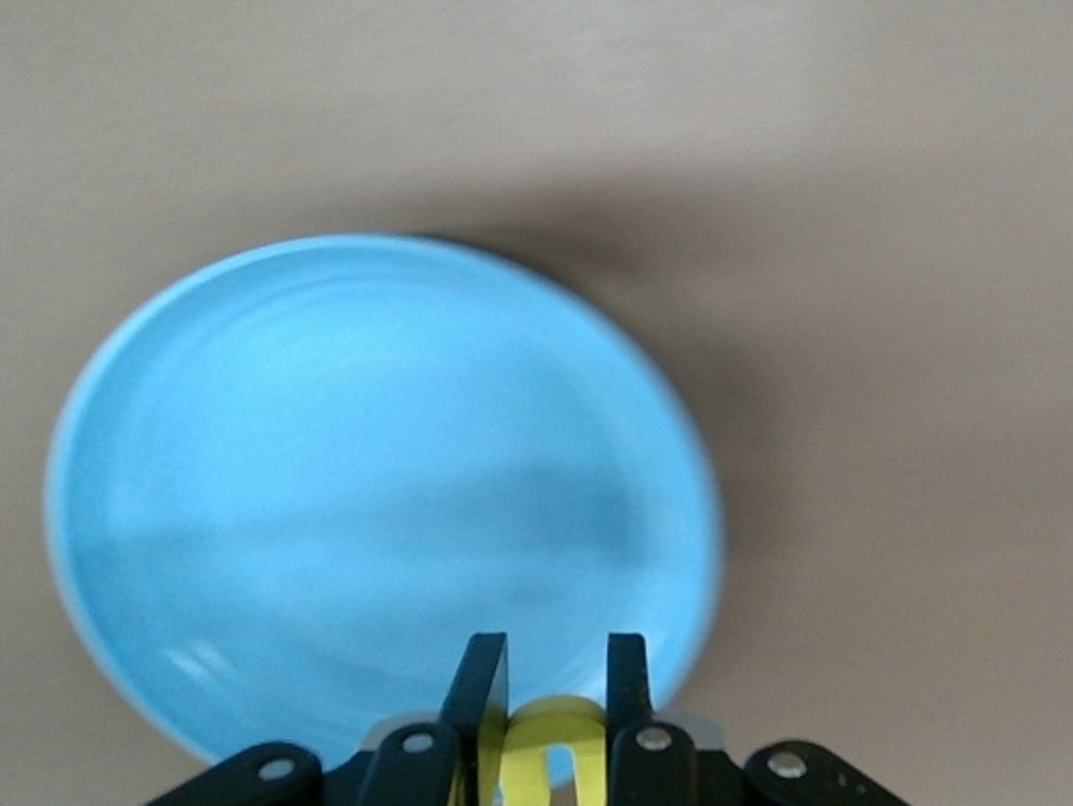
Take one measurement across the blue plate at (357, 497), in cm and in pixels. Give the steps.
True size ≈ 19.4 cm
Opposite edges: (48, 553), (695, 432)
Size in the image = √((695 - 48)² + (553 - 432)²) = 658 px
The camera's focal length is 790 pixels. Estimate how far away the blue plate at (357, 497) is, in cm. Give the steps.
Distance from the camera = focal length · true size / size in the image = 790 · 19.4 / 658 = 23.3 cm
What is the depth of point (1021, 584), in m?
0.270
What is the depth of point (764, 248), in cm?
23.2
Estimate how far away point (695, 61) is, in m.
0.216
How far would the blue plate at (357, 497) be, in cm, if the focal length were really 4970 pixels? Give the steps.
Distance from the camera = focal length · true size / size in the image = 4970 · 19.4 / 658 = 146.5 cm
